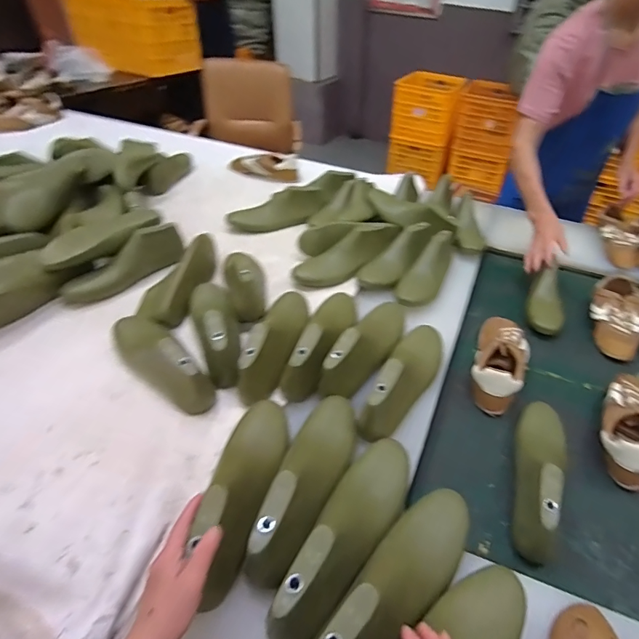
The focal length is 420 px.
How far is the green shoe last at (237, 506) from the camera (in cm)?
54.3
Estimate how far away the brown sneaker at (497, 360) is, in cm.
83.2
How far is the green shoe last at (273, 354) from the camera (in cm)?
75.5
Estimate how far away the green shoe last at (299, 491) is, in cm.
55.0
